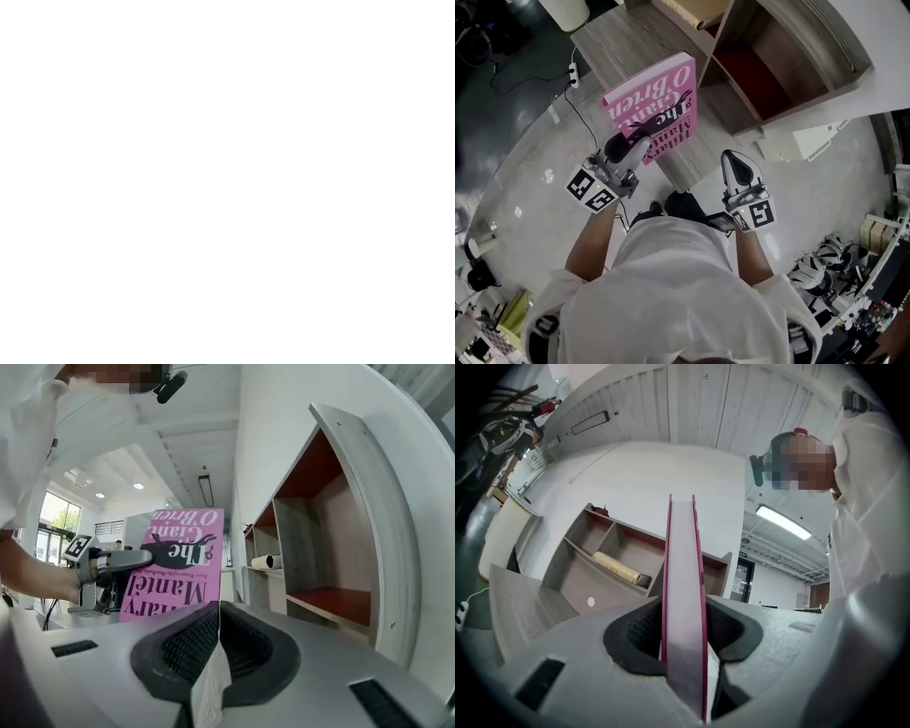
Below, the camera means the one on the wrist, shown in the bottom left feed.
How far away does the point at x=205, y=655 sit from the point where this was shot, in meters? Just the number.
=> 0.087
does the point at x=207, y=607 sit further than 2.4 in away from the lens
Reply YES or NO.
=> YES
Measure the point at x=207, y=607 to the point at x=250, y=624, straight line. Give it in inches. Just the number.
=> 1.3
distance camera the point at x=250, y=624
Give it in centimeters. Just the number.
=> 7.7
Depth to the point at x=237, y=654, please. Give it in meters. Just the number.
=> 0.086
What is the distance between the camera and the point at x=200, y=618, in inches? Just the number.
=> 3.2
